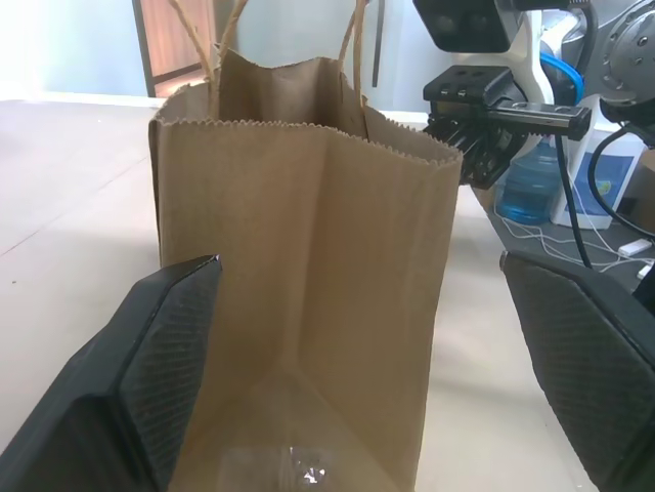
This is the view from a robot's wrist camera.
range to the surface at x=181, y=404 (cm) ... 7.2
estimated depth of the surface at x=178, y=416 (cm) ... 7.0
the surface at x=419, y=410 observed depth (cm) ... 13.4
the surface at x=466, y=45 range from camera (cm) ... 20.0
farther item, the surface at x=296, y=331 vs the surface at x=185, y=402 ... surface at x=296, y=331
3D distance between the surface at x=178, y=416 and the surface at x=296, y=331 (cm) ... 9.3
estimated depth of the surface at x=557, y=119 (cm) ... 18.4
